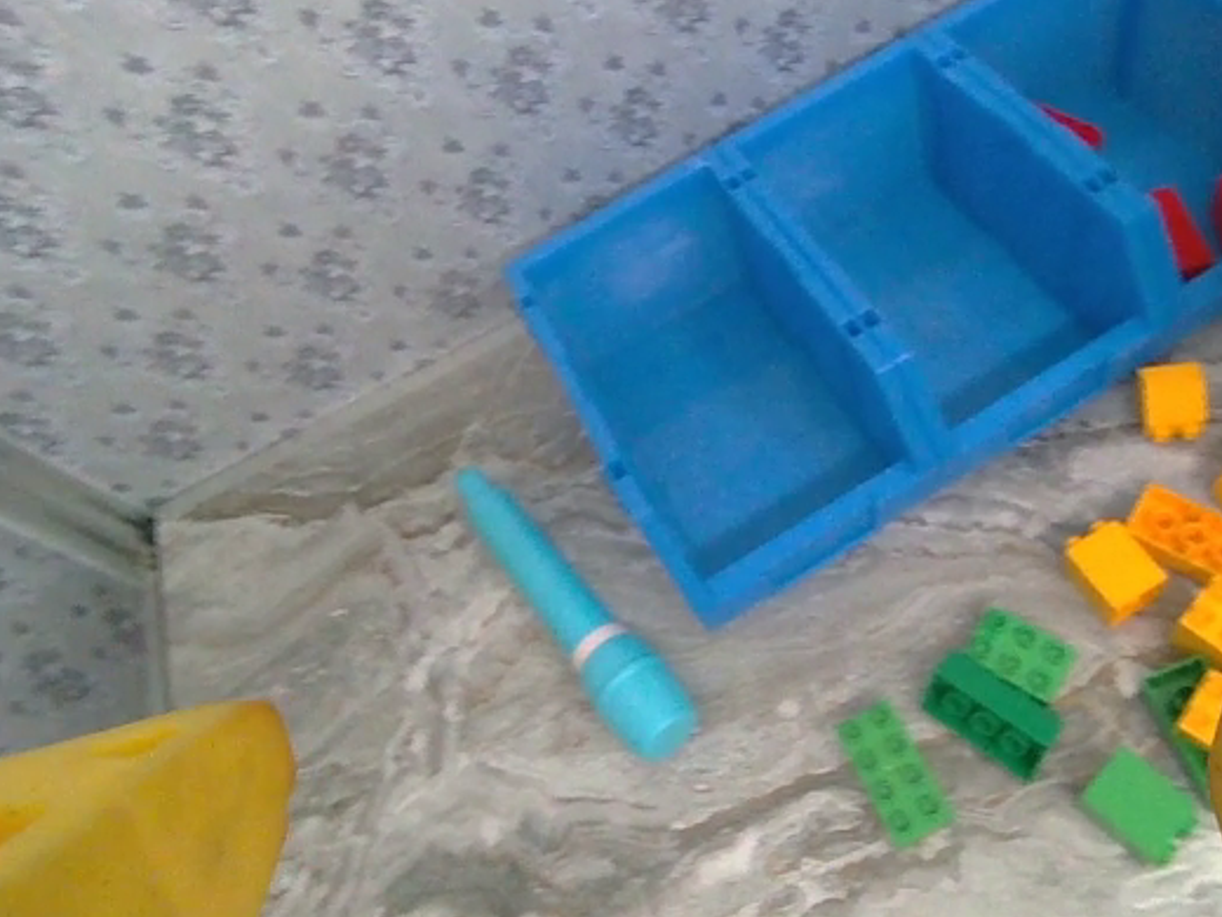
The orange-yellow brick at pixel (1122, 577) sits 18.2 inches from the camera.
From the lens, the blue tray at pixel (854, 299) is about 19.3 inches away.
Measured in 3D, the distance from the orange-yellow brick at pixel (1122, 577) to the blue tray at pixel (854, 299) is 7.7 inches.
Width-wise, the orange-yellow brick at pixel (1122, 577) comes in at 1.4 inches.
